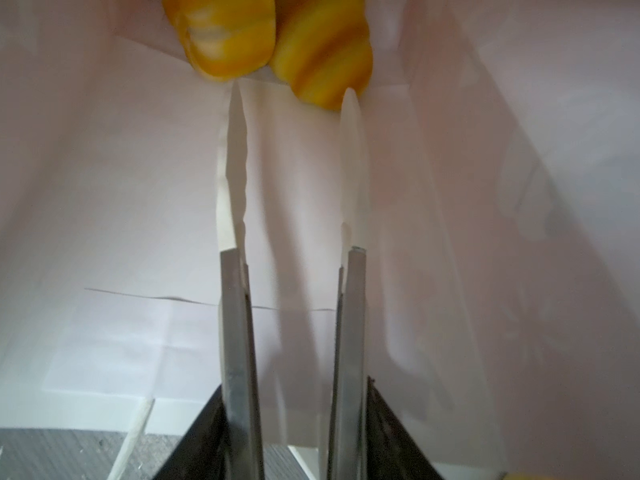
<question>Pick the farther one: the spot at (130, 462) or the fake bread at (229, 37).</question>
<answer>Probably the fake bread at (229, 37).</answer>
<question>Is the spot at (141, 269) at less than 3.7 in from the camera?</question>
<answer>No.</answer>
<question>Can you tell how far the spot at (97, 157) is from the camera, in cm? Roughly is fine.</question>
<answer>About 15 cm.</answer>
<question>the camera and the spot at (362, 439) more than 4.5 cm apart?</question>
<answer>Yes.</answer>
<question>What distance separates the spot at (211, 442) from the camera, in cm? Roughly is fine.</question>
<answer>Maybe 7 cm.</answer>
